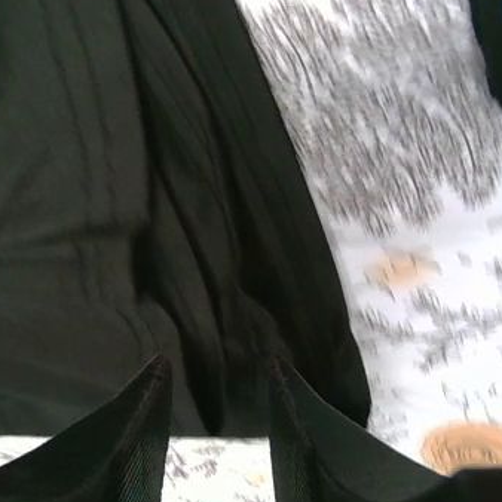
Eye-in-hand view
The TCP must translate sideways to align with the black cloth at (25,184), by 5.6 centimeters left.
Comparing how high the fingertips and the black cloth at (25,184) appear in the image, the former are lower.
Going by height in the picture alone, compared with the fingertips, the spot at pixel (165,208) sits higher.
